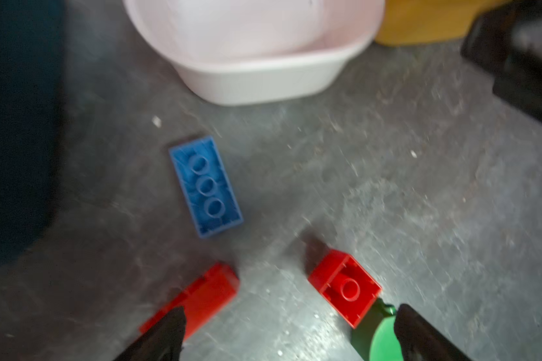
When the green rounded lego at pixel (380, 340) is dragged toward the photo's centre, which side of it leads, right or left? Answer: Left
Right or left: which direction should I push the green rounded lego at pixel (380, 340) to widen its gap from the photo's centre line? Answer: Right
